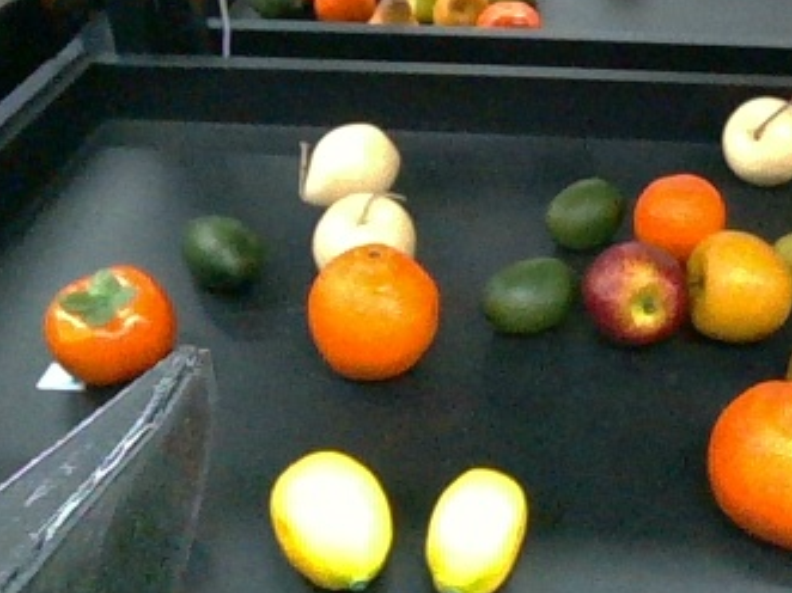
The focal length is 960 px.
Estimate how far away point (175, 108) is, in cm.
105.7
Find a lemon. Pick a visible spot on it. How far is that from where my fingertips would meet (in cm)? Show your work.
Where the fingertips would meet: pixel (591, 385), depth ~ 10.0 cm
Lemon: pixel (333, 524), depth ~ 54.6 cm
Forward = object depth - fingertip depth = 54.6 - 10.0 = 44.6 cm
Right of the fingertips ~ -11.3 cm
Down from the fingertips ~ 18.1 cm
Total distance = sqrt(forward**2 + right**2 + down**2) = sqrt(44.6**2 + (-11.3)**2 + 18.1**2) = 49.4 cm
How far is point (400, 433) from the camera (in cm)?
67.0
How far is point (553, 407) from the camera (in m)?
0.691
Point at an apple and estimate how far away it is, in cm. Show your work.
Location: (637, 280)
Opposite edges: (582, 294), (687, 294)
Span in pixels = 687 - 582 = 105 px
Physical span ~ 8.0 cm
Distance = focal length * physical span / span in pixels = 960 * 8.0 / 105 = 73.1 cm
